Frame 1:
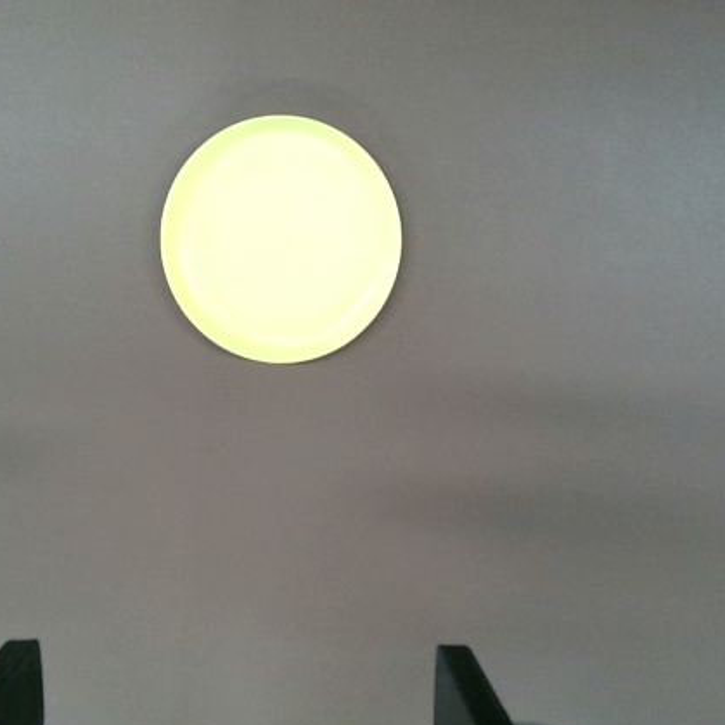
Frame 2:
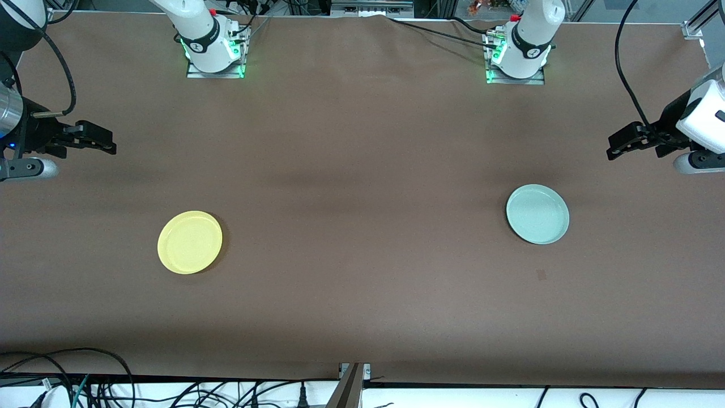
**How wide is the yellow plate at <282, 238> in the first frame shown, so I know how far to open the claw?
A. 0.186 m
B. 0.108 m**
A

